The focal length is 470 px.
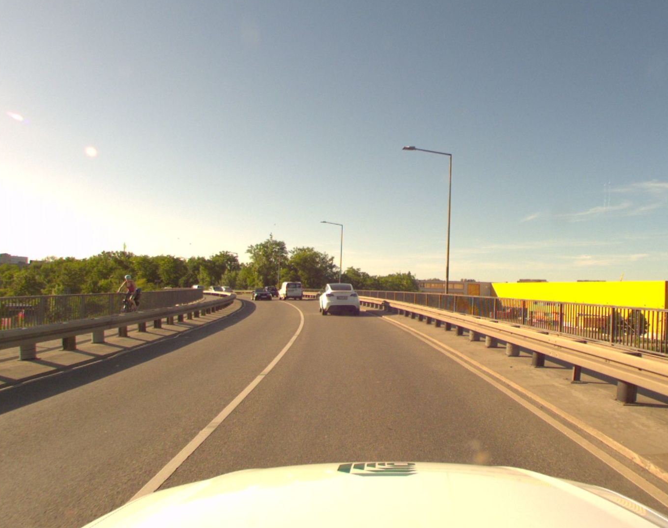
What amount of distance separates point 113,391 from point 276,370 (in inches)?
103

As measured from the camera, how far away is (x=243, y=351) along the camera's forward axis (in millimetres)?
11292

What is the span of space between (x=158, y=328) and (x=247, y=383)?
32.5 feet

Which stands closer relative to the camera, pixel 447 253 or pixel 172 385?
pixel 172 385

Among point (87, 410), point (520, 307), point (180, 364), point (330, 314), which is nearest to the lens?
point (87, 410)

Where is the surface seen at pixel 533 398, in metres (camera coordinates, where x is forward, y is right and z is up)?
(6.00, 2.64, -1.74)

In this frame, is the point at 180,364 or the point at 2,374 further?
the point at 180,364

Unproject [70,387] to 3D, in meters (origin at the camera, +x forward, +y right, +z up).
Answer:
(7.64, -4.05, -1.89)

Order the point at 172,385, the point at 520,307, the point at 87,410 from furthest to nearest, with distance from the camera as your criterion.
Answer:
the point at 520,307 → the point at 172,385 → the point at 87,410

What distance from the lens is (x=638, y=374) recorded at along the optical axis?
469 centimetres

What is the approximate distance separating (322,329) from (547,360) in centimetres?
897

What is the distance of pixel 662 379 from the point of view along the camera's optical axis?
4.37 meters

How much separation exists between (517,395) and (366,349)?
17.2 feet

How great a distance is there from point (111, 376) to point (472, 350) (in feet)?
23.4

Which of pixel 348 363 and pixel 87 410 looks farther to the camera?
pixel 348 363

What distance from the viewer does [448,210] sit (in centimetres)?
2500

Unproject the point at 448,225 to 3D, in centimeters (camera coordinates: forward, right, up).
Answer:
(2513, 625, 203)

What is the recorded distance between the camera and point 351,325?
1748 cm

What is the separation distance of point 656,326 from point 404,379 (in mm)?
5396

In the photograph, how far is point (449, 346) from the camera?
11.2 m

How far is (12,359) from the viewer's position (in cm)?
954

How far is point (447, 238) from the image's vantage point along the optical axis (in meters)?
25.1

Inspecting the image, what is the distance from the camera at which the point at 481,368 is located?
27.3ft
